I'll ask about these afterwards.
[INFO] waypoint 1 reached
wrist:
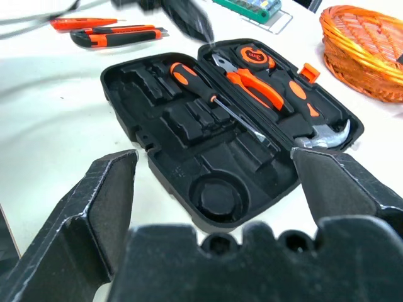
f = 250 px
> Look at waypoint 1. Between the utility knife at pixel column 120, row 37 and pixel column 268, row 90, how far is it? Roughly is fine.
239 mm
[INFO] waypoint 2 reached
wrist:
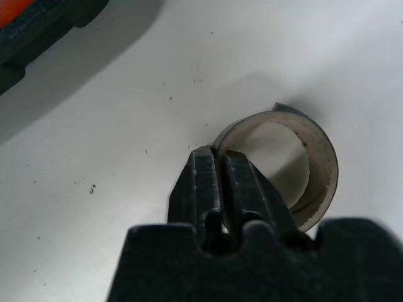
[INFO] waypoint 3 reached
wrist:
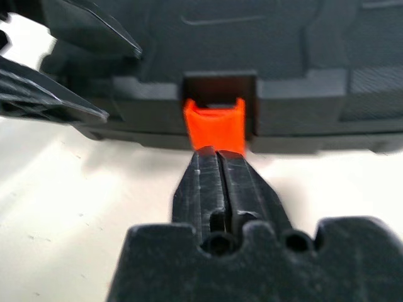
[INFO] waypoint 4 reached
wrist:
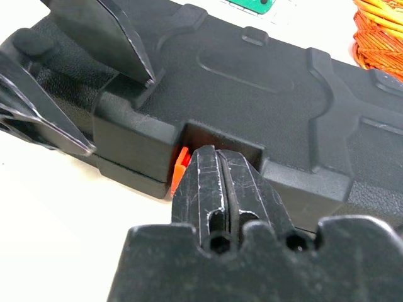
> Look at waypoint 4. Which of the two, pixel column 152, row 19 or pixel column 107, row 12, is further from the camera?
pixel column 152, row 19
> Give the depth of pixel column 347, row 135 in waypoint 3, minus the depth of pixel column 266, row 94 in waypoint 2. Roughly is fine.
25 mm
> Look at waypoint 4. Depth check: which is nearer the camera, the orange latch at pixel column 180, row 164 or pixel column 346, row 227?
pixel column 346, row 227
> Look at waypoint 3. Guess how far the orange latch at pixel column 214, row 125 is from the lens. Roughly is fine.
122 mm
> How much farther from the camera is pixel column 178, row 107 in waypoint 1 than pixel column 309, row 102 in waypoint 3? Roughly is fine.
174 mm
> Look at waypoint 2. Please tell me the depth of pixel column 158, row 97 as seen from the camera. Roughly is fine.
105 mm
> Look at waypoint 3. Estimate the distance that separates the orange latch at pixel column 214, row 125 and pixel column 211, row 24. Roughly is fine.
62 mm
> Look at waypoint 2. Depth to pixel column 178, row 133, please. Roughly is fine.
104 mm
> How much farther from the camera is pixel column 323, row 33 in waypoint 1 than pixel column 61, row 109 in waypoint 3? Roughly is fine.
346 mm
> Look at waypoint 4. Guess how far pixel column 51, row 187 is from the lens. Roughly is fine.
142 mm
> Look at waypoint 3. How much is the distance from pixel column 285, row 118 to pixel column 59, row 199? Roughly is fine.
154 mm
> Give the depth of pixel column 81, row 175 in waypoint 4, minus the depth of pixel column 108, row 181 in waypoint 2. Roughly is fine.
39 mm
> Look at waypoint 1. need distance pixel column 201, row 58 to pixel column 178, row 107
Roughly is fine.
105 mm
